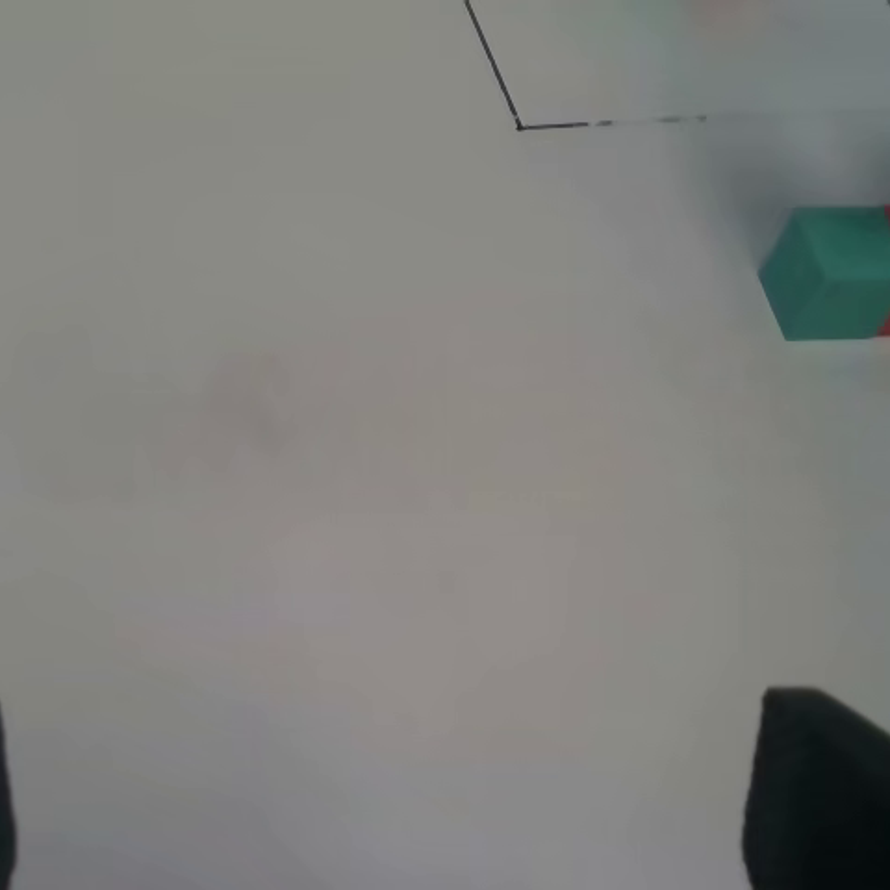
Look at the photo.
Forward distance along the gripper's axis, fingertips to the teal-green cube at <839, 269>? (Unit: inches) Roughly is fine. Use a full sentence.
The teal-green cube at <839, 269> lies ahead of the gripper tips, along the gripper axis, by 13 inches.
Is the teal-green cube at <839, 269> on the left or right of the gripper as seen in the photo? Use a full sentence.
To grasp the teal-green cube at <839, 269>, the jaws have to slide right.
